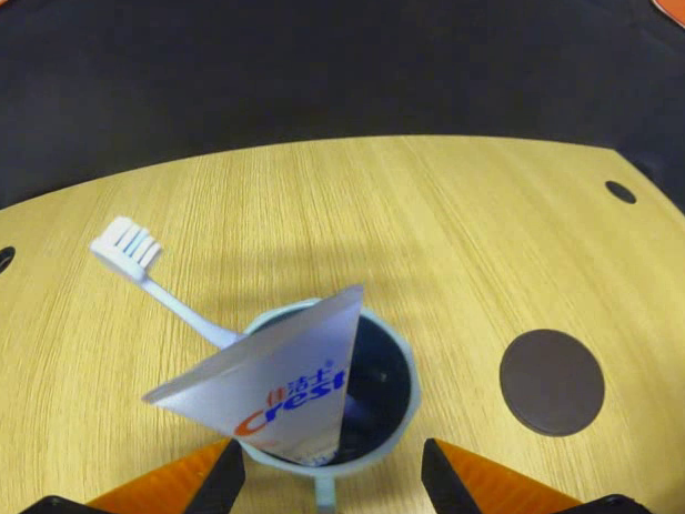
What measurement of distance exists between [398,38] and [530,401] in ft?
1.319

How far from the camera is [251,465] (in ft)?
0.592

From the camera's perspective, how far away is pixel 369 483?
174mm

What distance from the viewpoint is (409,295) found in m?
0.278

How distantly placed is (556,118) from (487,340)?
40.1 cm

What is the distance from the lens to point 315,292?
11.10 inches

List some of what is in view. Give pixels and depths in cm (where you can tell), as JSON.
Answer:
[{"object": "white toothbrush", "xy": [139, 261]}, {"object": "dark round coaster", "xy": [551, 383], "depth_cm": 21.9}]

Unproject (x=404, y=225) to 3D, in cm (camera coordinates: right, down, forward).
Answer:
(6.0, -3.5, 33.8)

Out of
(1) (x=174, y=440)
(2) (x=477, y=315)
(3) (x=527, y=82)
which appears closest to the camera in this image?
(1) (x=174, y=440)

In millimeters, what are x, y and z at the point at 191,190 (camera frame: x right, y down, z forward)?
(-173, -91, 379)

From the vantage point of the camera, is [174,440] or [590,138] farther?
[590,138]

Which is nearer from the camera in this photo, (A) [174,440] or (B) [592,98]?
(A) [174,440]

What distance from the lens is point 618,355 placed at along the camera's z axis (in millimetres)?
236

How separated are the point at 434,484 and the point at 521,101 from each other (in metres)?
0.484

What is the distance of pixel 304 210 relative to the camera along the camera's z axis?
1.160 feet

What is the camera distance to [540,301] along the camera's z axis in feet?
0.910

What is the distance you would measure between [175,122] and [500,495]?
460 millimetres

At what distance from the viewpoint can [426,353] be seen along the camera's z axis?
24.3cm
